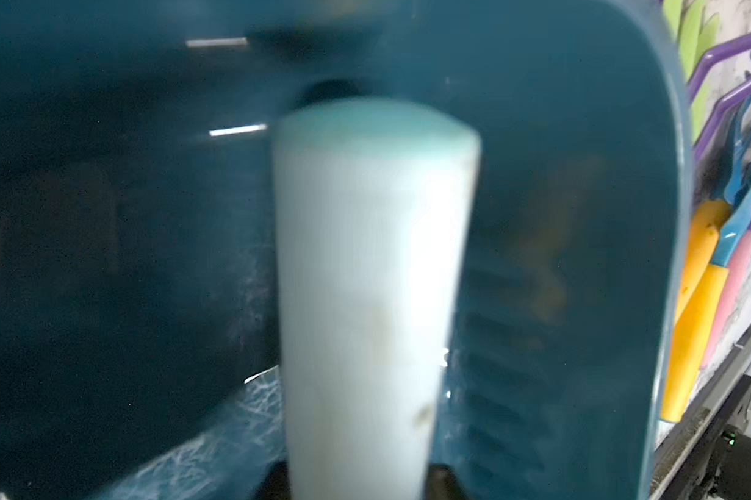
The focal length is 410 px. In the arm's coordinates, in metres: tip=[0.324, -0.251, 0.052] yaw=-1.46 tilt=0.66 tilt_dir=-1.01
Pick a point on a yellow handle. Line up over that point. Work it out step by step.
Yellow handle: pixel (692, 330)
Spot straight below the gripper: (295, 414)
Gap right in the picture ≈ 0.260 m
Gap up in the picture ≈ -0.029 m, ignoring height (the point only appears above the landing spot because of the viewpoint)
Picture right, in the arm's axes = (cos(yaw), sin(yaw)) = (cos(-1.46), sin(-1.46)) = (0.111, -0.994)
Picture up, in the arm's axes = (-sin(yaw), cos(yaw)) = (0.994, 0.111)
Move = gap right × picture right + gap up × picture up = 0.260 × (0.111, -0.994) + (-0.029) × (0.994, 0.111) = (0.000, -0.262) m
Goal = tip + move = (0.324, -0.251) + (0.000, -0.262) = (0.324, -0.513) m
Length of the move = √(0.000² + (-0.262)²) = 0.262 m
Already lined up (within 0.02 m)? 0.262 ≥ 0.02, so no
